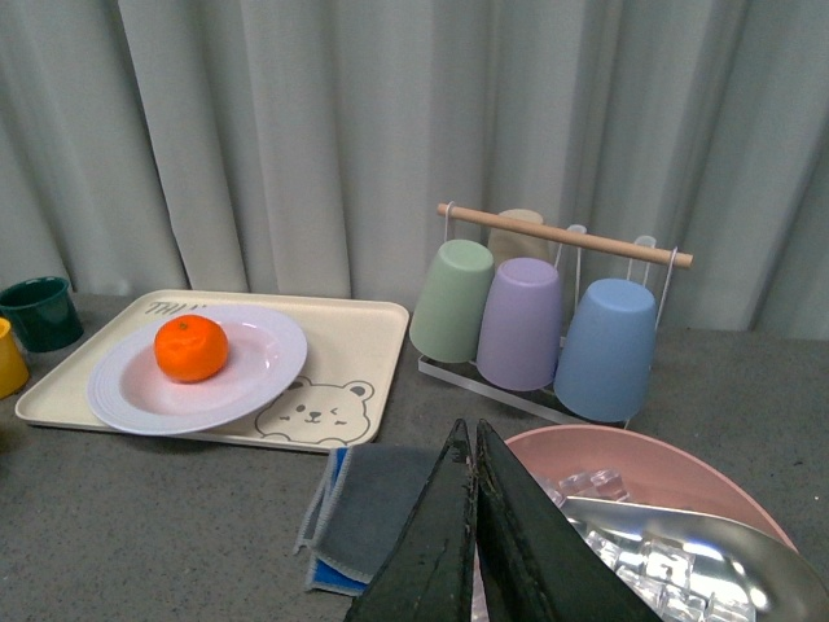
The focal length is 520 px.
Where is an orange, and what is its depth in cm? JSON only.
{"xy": [191, 346], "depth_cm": 54.0}
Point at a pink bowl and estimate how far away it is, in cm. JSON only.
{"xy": [663, 476], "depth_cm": 35.4}
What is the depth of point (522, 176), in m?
0.615
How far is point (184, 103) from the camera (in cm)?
57.1
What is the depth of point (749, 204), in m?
0.598
